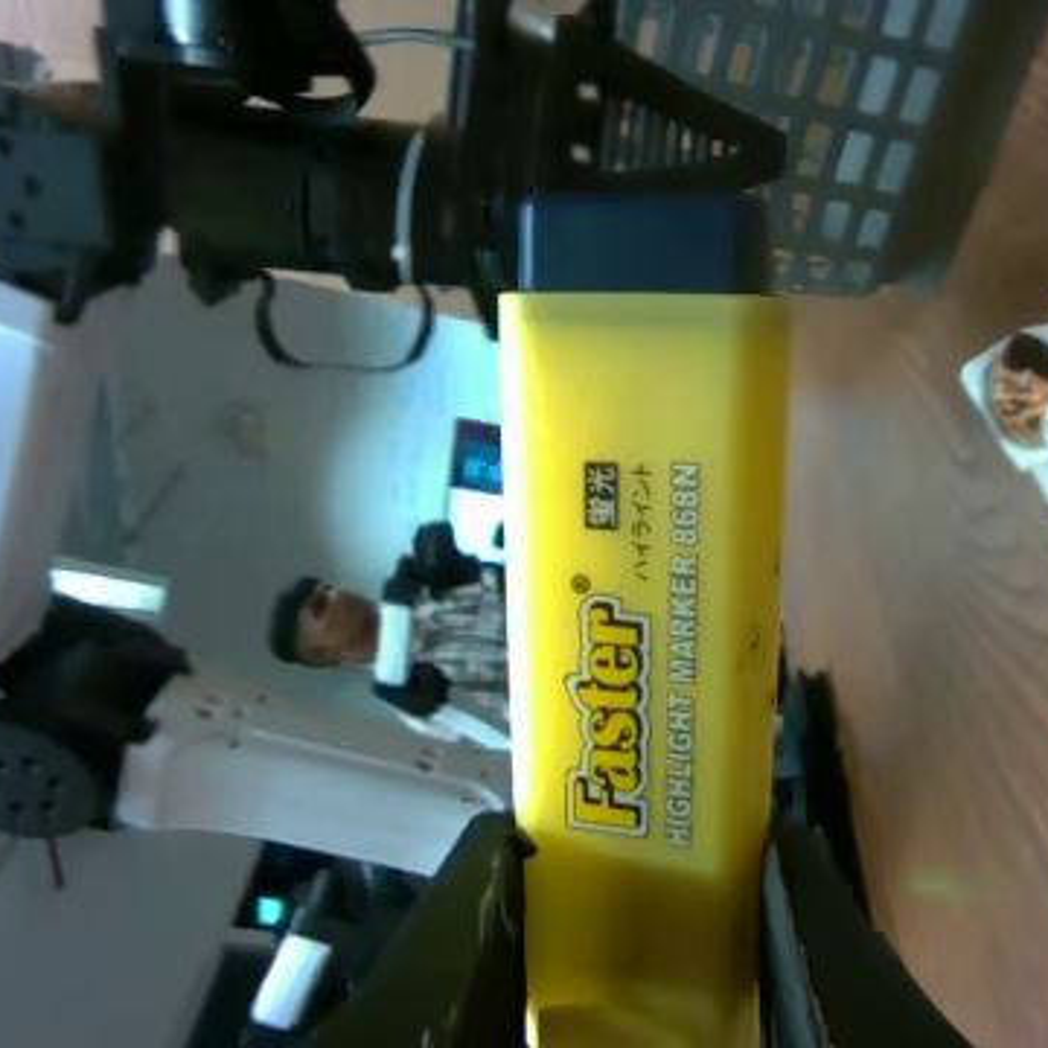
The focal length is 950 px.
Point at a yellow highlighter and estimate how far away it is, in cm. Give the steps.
Pixel: (644, 374)
Opposite edges: (513, 659), (775, 659)
Span in the image = 775 - 513 = 262 px
Real span ≈ 2.3 cm
Distance = focal length * real span / span in the image = 950 * 2.3 / 262 = 8.3 cm
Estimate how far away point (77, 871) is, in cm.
440.6
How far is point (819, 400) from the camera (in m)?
0.765
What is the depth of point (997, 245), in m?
0.477
